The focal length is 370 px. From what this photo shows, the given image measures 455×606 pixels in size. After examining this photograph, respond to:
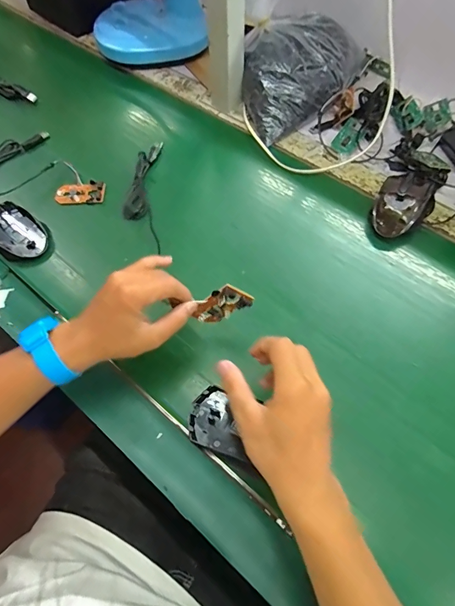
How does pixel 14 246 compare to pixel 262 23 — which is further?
pixel 262 23

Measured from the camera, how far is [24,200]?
546 mm

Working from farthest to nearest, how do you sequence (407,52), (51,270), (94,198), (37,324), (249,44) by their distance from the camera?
(407,52) → (249,44) → (94,198) → (51,270) → (37,324)

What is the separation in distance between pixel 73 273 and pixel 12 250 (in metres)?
0.090

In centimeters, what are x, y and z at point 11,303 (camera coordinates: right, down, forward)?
(-26.5, 0.1, 45.5)

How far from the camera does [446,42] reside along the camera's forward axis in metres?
0.656

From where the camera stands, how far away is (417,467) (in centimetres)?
57.6

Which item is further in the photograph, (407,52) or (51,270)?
(407,52)

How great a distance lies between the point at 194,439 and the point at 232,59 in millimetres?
529

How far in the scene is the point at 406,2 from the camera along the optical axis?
631 millimetres

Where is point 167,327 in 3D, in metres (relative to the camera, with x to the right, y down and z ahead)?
(-0.057, 0.024, 0.353)

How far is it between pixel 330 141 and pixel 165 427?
489 millimetres

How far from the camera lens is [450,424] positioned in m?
0.552

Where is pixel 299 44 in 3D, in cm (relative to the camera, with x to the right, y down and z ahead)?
(11.1, -40.0, 57.5)

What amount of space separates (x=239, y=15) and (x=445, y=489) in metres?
0.737

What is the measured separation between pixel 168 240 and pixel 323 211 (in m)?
0.283

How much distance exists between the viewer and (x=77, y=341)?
13.16 inches

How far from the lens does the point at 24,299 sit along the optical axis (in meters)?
0.457

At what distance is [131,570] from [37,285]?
359mm

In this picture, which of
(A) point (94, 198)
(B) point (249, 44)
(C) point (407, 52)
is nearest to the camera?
(A) point (94, 198)

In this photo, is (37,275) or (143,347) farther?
(37,275)

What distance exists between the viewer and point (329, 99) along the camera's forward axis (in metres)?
0.583

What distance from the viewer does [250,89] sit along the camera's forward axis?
58.7cm
